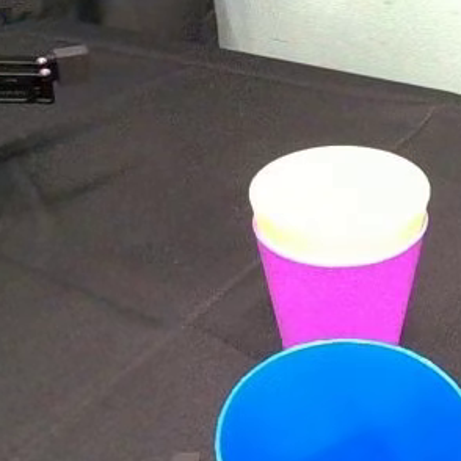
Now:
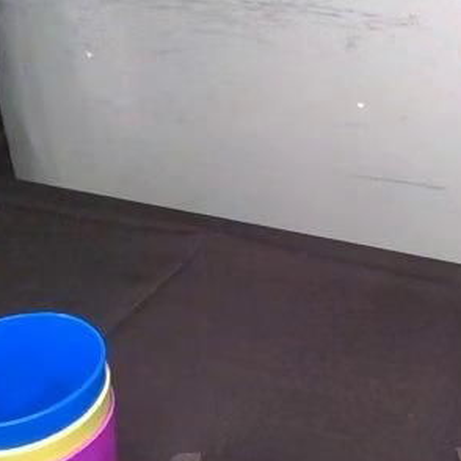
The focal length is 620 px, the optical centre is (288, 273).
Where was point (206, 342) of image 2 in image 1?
[451, 204]
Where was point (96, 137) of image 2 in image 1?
[296, 22]
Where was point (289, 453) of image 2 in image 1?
out of view
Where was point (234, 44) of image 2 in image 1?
out of view
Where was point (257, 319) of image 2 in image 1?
out of view
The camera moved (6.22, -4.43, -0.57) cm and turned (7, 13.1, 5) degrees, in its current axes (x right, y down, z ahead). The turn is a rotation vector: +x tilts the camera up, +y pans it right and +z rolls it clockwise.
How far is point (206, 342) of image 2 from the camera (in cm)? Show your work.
In image 1: (451, 204)
Lens distortion: small
With the camera's turn undone = (451, 204) rotated by (-7, -13.1, -5) degrees = (302, 274)
Disparity in x = 302 - 206 = 96 px
Pixels from centre = 302 - 288 = 14 px
Depth = (focal length * move right - pixels from centre * move ahead) / disparity = (620 * 6.22 - 14 * (-0.57)) / 96 = (3856.4 - (-7.98)) / 96 = 3864.38 / 96 = 40.3 cm
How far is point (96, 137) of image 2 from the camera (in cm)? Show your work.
In image 1: (296, 22)
Lens distortion: small
With the camera's turn undone = (296, 22) rotated by (-7, -13.1, -5) degrees = (136, 108)
Disparity in x = 136 - 96 = 40 px
Pixels from centre = 136 - 288 = -152 px
Depth = (focal length * move right - pixels from centre * move ahead) / disparity = (620 * 6.22 - (-152) * (-0.57)) / 40 = (3856.4 - 86.64) / 40 = 3769.76 / 40 = 94.2 cm
